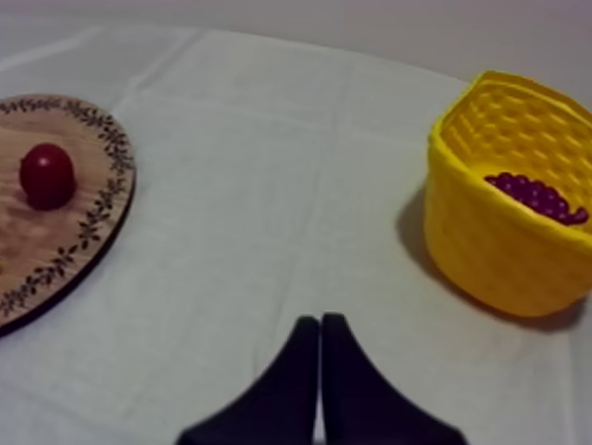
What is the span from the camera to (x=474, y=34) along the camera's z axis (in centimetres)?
57.0

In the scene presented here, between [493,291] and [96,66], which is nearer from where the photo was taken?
[493,291]

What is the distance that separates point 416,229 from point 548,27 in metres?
0.407

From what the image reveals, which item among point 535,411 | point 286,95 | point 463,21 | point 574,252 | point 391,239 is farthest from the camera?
point 463,21

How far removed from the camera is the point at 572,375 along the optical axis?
0.294 m

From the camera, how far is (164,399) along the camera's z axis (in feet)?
0.834

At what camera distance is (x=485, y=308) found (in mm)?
332

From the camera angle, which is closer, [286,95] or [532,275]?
[532,275]

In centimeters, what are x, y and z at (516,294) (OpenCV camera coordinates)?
(16.0, 5.2, 30.4)

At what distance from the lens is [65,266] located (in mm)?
299

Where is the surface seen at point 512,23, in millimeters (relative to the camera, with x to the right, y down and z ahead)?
(296, -281, 546)

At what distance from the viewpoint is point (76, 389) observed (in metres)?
0.248

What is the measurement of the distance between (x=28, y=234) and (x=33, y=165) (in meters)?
0.055

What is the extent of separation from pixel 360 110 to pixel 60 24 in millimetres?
482

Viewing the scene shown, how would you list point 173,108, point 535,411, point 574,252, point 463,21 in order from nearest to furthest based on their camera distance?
1. point 574,252
2. point 535,411
3. point 173,108
4. point 463,21

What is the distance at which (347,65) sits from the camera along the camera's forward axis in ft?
1.895

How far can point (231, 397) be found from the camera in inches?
10.23

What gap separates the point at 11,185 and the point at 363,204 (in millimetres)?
319

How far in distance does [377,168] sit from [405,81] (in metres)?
0.204

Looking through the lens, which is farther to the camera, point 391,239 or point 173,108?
point 173,108

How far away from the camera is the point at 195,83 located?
1.649ft

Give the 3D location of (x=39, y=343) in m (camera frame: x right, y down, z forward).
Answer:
(-0.172, 0.079, 0.264)

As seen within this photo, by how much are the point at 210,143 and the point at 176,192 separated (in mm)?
72
